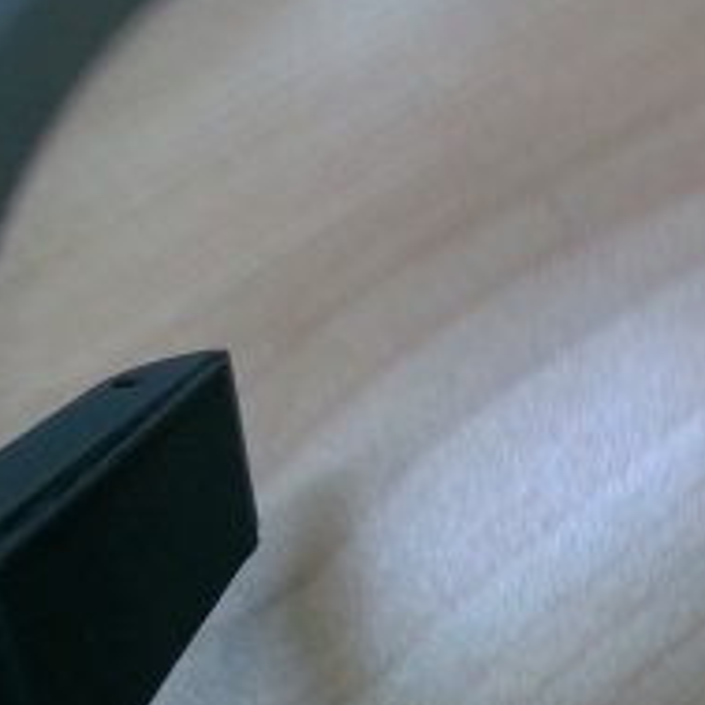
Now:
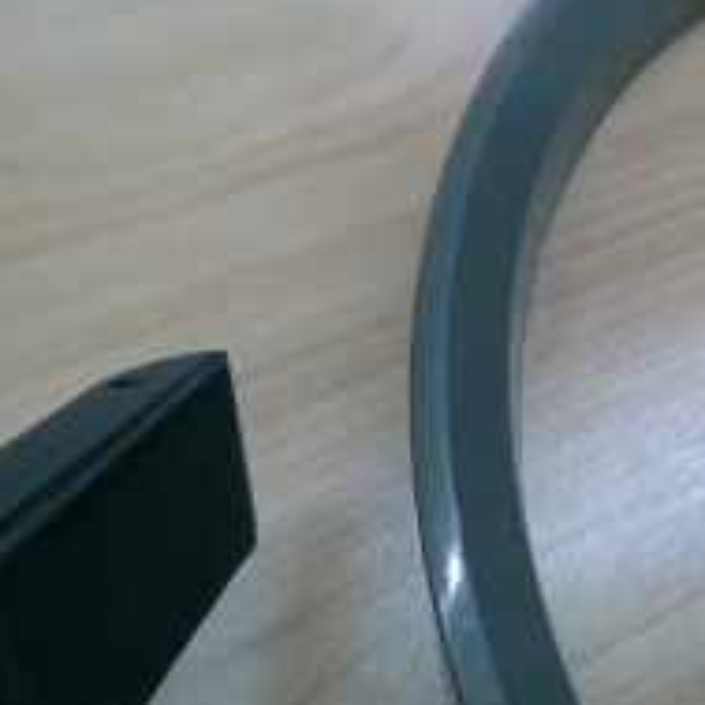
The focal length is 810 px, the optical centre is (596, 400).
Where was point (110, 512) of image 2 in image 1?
on the gripper
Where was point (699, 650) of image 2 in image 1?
hidden
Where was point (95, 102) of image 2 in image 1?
out of view
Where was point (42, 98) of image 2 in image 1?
out of view
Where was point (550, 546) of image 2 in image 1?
out of view
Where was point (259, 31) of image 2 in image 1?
out of view
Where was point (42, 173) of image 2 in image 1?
out of view
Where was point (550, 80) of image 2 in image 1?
out of view
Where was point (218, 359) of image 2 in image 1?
on the gripper
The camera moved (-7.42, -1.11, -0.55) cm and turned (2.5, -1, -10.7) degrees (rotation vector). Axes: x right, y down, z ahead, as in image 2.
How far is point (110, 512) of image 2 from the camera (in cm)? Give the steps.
Same point in image 1: it moves with the camera, so can't triangulate
Depth by eye ≈ 6.4 cm
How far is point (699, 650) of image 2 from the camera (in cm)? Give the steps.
Same point in image 1: hidden, so can't triangulate
Depth by eye ≈ 10.6 cm
